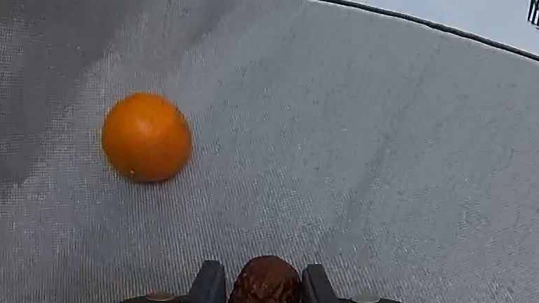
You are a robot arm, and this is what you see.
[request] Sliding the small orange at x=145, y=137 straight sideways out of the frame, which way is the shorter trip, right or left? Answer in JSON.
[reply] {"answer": "left"}
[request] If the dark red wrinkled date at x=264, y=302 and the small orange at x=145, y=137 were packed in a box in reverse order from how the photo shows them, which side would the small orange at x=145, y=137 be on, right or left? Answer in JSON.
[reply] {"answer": "right"}
